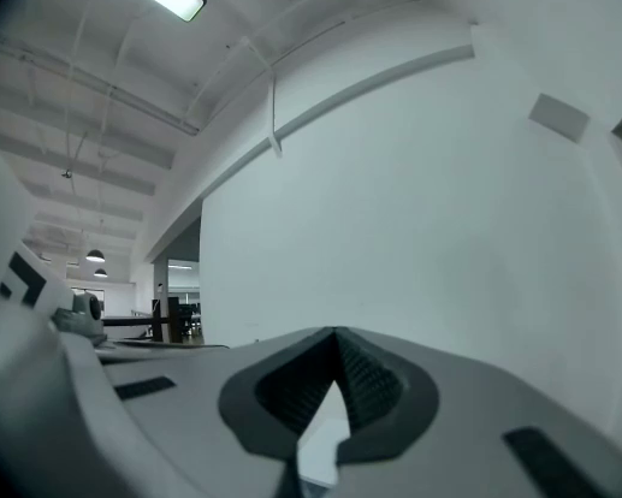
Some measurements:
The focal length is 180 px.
the depth at the spot at pixel (265, 185)?
around 40.6 in
So how far away from us is the spot at pixel (224, 295) in this picture?
around 45.4 in
depth from camera for the spot at pixel (270, 182)
around 39.7 in
